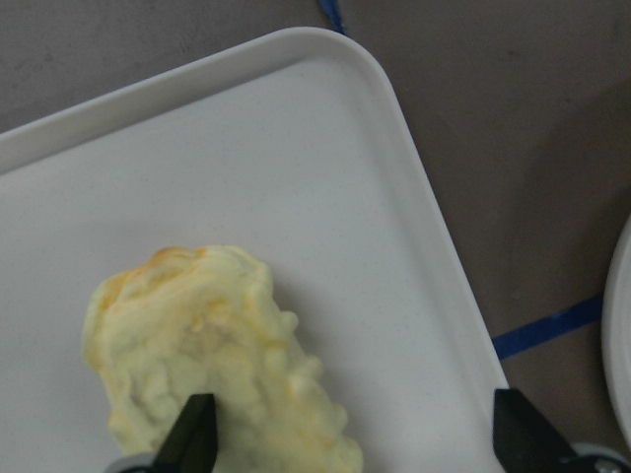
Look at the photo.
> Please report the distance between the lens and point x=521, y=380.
Approx. 190 millimeters
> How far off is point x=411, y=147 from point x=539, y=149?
Approx. 57 millimeters
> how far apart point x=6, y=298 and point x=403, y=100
Approx. 173 millimeters
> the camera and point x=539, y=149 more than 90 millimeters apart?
Yes
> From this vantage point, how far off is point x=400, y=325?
Approx. 185 millimeters
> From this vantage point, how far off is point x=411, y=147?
Approx. 178 millimeters
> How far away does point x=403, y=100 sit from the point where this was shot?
Approx. 186 millimeters
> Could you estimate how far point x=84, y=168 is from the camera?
Approx. 175 millimeters
